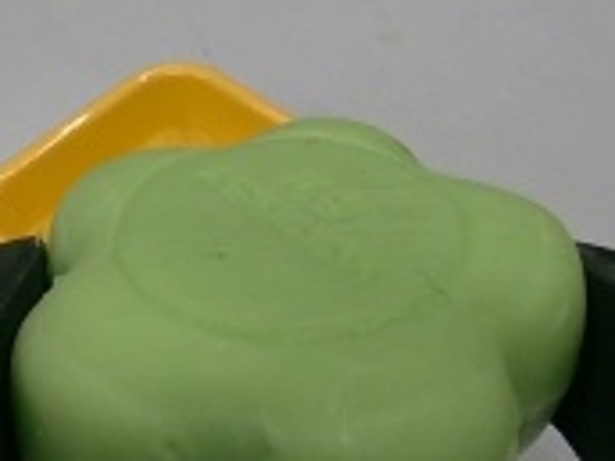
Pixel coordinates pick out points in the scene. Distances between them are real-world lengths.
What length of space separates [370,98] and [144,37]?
0.095 meters

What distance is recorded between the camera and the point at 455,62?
0.309 metres

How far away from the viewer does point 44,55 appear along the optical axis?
11.92 inches

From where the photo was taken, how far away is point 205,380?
63 millimetres

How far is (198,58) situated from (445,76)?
9.5 cm

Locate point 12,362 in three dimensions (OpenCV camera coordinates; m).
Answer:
(-0.028, 0.013, 0.072)

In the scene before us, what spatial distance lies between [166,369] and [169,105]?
7.73 inches

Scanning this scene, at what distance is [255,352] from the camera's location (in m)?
0.064

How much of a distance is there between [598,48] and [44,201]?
22.1cm

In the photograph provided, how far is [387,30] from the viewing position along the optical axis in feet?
1.049

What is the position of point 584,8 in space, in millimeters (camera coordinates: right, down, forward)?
(112, -90, 334)

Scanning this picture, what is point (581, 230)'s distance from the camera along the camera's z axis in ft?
0.850

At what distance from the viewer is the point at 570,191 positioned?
0.883 feet

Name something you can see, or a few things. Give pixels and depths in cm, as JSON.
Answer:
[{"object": "green flower-shaped soap", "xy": [298, 355], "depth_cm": 6.4}, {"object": "dish", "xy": [98, 141], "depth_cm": 23.6}]

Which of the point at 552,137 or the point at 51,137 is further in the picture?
the point at 552,137

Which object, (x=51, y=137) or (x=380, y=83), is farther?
(x=380, y=83)

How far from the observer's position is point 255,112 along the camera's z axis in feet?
0.782
